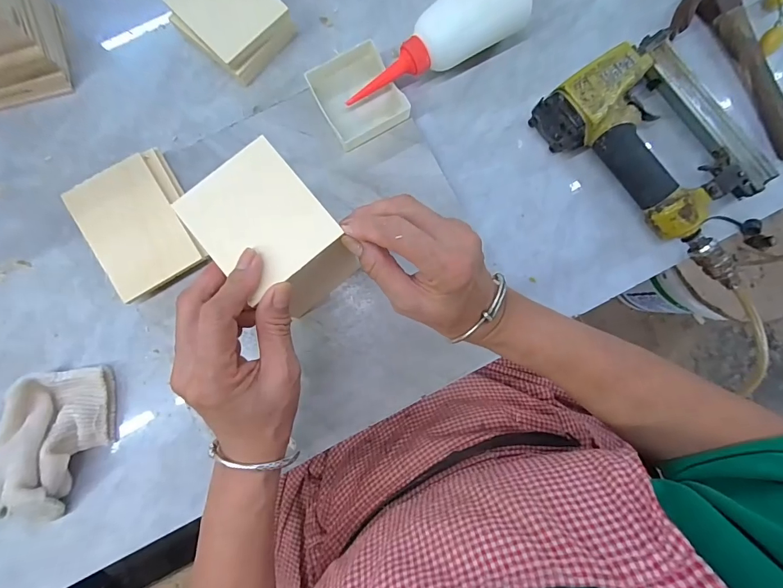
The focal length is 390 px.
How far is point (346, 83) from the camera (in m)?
0.351
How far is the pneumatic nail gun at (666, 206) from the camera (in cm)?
35.8
